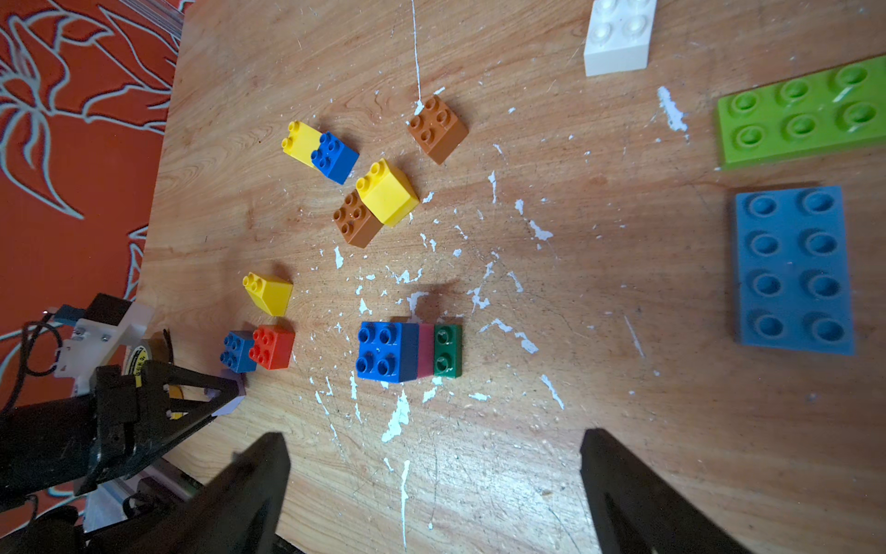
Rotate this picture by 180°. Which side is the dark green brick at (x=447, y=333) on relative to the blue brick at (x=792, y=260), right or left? Right.
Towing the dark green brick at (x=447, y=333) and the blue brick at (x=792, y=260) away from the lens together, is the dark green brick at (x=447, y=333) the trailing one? No.
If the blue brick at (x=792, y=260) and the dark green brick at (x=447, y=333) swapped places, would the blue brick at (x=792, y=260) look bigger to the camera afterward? No.
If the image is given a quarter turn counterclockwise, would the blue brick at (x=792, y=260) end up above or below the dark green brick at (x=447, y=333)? Above.
